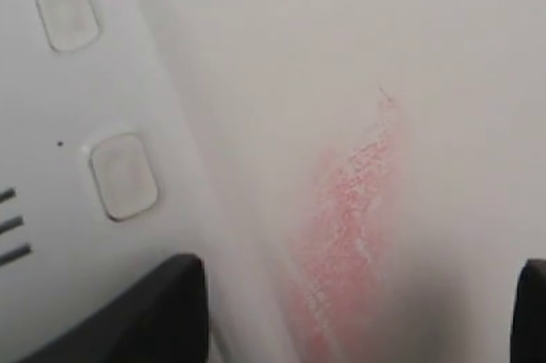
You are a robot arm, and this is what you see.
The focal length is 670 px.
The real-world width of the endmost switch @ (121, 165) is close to 0.011 meters.
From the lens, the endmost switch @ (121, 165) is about 0.140 meters away.
